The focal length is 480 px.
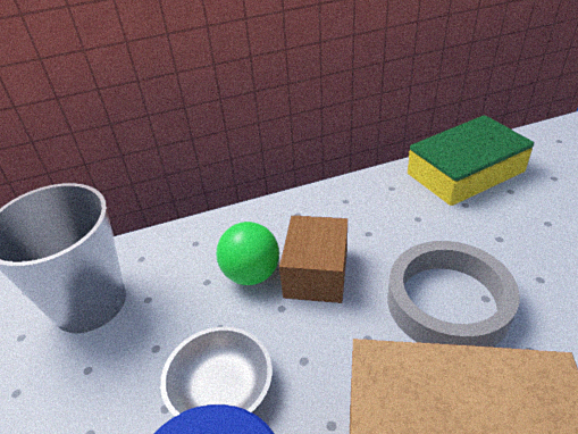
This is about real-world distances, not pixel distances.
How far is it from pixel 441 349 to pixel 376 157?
650mm

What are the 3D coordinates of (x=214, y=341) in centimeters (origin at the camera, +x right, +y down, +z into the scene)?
(-5.8, 9.6, 36.8)

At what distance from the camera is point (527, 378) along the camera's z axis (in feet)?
0.805

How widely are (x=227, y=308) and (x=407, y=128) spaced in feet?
1.896

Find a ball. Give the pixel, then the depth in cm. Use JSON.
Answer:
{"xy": [248, 253], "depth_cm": 38.8}

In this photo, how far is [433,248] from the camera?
1.346 ft

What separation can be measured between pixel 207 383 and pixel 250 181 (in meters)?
0.502

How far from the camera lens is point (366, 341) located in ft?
0.878

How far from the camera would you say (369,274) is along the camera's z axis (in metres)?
0.424

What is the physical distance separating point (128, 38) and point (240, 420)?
54.0cm

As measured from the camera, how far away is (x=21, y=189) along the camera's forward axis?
0.688 m

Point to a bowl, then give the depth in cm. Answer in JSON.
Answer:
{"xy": [217, 370], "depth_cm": 35.7}

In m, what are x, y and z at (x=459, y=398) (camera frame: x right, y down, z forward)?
(0.085, 0.091, 0.240)

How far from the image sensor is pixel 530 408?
23.4 centimetres

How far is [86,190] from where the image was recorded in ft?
1.257

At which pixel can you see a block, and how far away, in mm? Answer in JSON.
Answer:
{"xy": [315, 259], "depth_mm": 387}

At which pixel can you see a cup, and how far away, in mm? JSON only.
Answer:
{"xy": [70, 275], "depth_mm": 343}

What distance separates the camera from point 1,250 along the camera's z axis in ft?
1.190
